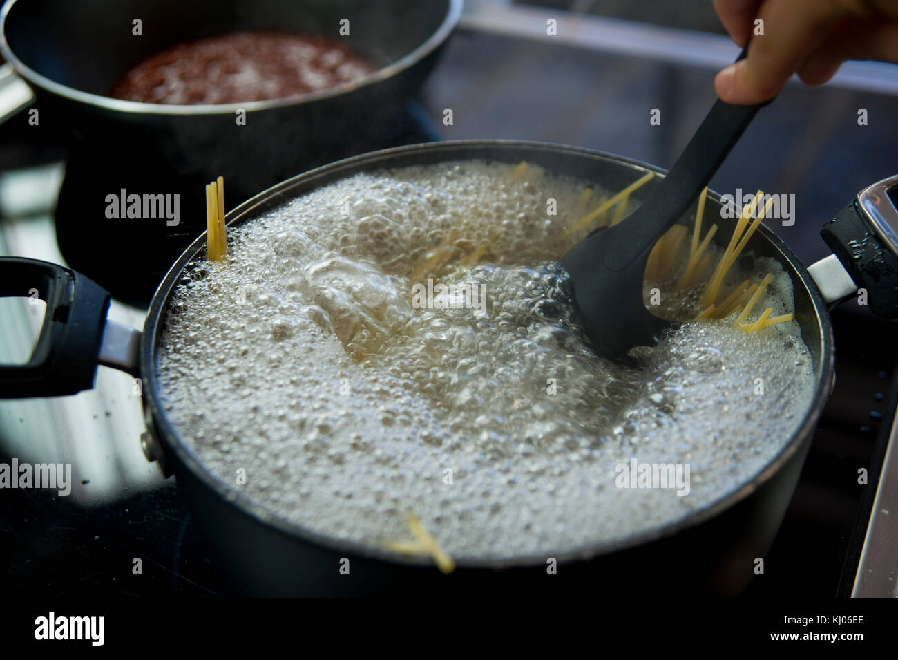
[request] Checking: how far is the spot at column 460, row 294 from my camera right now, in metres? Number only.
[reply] 0.410
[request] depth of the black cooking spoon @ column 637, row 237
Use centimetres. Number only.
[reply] 38.0
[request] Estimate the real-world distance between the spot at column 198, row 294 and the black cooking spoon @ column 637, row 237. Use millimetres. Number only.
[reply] 172
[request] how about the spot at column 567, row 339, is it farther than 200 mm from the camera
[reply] yes
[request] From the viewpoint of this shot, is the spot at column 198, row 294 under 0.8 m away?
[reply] yes
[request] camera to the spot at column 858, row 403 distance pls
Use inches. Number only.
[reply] 17.0
